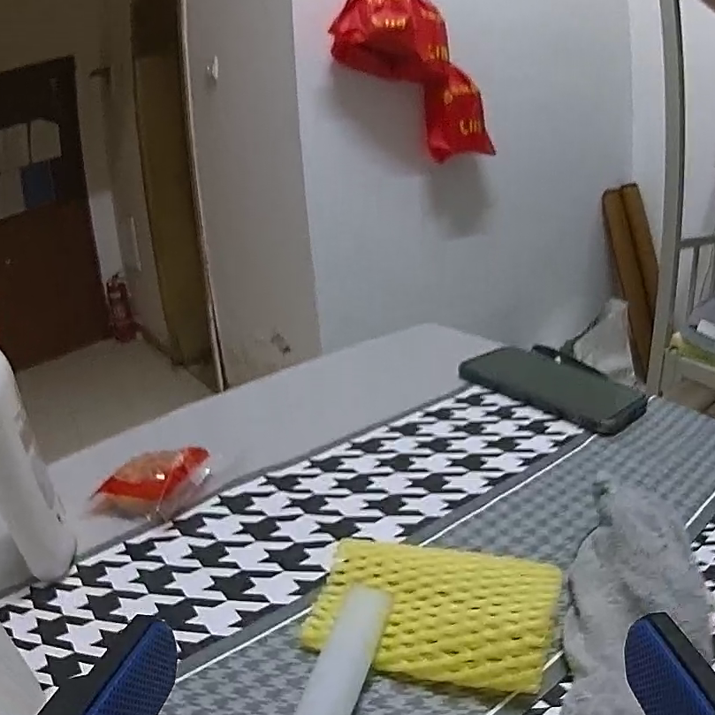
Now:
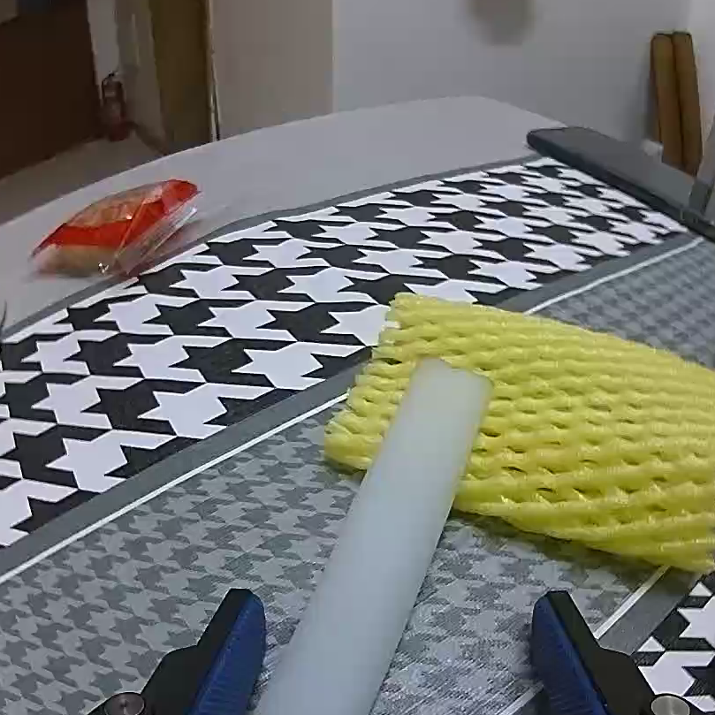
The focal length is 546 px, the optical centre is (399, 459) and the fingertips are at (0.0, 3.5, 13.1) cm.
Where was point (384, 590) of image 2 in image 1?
[327, 713]
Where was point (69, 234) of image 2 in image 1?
[118, 486]
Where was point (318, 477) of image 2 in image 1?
[297, 656]
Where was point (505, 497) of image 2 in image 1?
[403, 660]
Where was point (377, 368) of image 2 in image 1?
[330, 589]
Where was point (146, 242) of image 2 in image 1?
[176, 496]
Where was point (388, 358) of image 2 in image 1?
[336, 582]
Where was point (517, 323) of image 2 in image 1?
[412, 553]
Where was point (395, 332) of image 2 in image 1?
[340, 565]
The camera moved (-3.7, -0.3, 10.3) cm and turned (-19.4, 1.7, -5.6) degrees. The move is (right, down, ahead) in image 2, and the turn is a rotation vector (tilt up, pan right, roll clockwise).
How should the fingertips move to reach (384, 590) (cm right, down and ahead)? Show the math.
Same point in image 1: (327, 713)
Lens distortion: too large to triangulate
Depth by eye ≈ 11.7 cm
Right of the camera = (x - centre x) * depth / focal length = (384 - 399) * 11.7 / 546 = -0.3 cm
Down from the camera = (y - centre y) * depth / focal length = (590 - 459) * 11.7 / 546 = 2.8 cm
From the fingertips = (right, down, depth) - fingertips = (-0.3, 2.8, 11.7) - (0.0, 3.5, 13.1) = (-0.3, -0.7, -1.4) cm
Between the fingers? yes
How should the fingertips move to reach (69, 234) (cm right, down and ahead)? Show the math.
Same point in image 1: (118, 486)
Lens distortion: too large to triangulate
Depth by eye ≈ 21.2 cm
Right of the camera ≈ -16.0 cm
Down from the camera ≈ -10.9 cm
From the fingertips = (right, down, depth) - fingertips = (-16.0, -10.9, 21.2) - (0.0, 3.5, 13.1) = (-16.0, -14.4, 8.1) cm
Between the fingers? no
